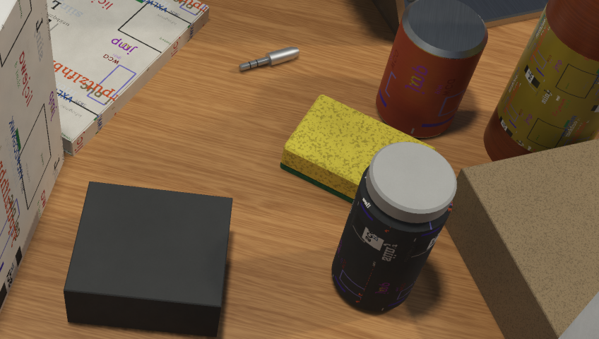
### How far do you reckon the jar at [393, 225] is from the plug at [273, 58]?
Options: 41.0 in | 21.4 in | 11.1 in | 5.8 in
11.1 in

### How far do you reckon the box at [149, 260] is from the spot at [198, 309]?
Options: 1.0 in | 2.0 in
2.0 in

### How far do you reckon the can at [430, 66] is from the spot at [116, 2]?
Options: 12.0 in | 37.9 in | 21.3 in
12.0 in

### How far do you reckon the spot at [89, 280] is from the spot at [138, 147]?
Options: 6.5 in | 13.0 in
6.5 in

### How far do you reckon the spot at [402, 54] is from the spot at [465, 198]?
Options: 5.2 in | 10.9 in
5.2 in

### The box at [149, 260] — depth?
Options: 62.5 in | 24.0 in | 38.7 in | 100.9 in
24.0 in

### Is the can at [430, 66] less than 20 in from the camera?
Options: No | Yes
No

